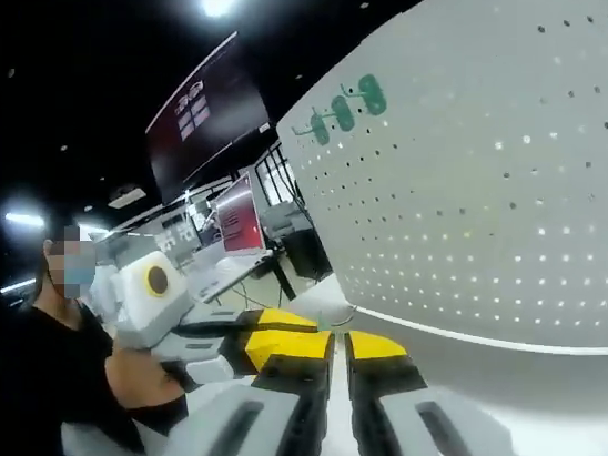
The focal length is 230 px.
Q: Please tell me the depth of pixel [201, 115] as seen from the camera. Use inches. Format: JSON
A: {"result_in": 24.2}
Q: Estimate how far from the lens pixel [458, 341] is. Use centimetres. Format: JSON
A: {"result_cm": 23.1}
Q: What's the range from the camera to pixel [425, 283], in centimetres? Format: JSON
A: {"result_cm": 25.4}
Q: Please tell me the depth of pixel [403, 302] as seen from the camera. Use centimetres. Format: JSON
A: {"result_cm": 30.4}
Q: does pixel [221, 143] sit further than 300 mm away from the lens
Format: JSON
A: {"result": true}
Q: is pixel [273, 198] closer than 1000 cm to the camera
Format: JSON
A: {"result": true}
